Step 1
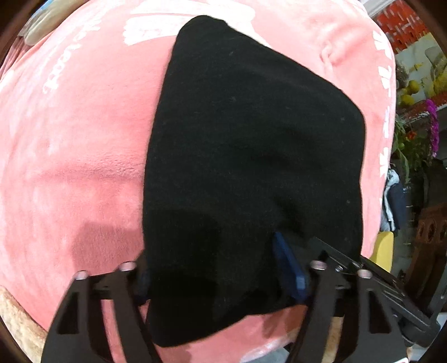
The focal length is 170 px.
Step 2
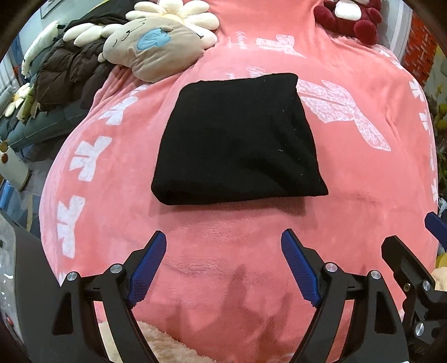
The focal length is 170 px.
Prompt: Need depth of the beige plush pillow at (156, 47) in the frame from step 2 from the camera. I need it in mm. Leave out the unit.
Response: 377

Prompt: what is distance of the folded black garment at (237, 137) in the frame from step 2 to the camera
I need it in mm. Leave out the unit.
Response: 184

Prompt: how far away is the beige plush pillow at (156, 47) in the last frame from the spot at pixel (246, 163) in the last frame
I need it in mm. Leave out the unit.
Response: 516

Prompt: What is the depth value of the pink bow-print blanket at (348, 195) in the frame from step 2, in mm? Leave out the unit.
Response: 190

